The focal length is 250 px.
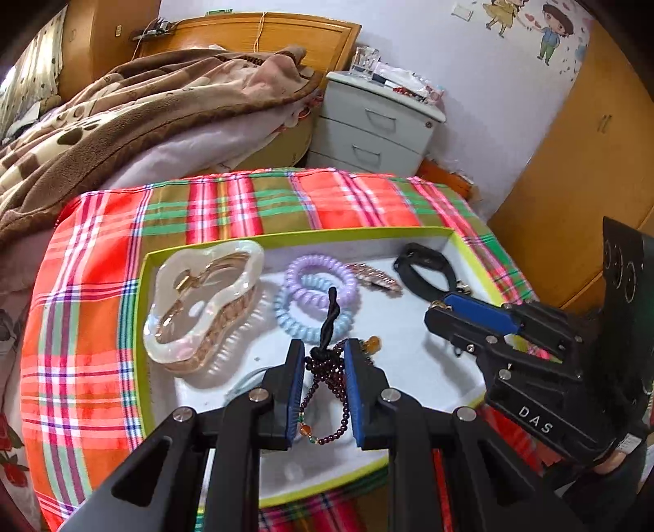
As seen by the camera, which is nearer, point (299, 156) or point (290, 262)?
point (290, 262)

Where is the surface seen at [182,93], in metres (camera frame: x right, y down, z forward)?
(-0.286, -0.381, 0.343)

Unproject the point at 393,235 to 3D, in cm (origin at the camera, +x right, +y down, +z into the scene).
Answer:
(6.1, -4.0, 21.1)

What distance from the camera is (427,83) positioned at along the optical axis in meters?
0.749

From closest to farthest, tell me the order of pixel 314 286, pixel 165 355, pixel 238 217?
pixel 165 355, pixel 314 286, pixel 238 217

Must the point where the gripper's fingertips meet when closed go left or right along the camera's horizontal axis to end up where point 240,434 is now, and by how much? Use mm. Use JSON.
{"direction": "left", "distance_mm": 22}

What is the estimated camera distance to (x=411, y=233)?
0.218 meters

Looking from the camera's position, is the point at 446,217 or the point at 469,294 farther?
the point at 446,217

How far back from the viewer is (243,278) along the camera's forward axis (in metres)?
0.133

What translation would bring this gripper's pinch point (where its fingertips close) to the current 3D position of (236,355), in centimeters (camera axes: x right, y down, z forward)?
(-5.2, 1.0, 1.2)

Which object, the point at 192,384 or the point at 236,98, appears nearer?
the point at 192,384

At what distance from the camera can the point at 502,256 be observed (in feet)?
0.977

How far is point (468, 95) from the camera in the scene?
2.611ft

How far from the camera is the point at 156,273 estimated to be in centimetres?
13.9

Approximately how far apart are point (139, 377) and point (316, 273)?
0.460ft

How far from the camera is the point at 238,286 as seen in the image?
13.2 centimetres

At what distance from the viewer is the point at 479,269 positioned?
0.701ft

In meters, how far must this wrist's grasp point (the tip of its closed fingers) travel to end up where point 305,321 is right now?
0.040

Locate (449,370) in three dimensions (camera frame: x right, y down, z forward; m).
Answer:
(0.099, 0.070, 0.171)

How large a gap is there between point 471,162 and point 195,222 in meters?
1.334

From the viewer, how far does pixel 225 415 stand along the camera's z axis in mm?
64

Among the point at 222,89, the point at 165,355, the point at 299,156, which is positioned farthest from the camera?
the point at 299,156

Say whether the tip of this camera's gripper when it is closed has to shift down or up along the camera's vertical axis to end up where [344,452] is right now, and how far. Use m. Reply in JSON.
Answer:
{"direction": "down", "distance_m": 0.065}

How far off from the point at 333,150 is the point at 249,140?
40.6 centimetres

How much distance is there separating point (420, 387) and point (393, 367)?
1.01 inches

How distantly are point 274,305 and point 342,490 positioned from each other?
0.129m
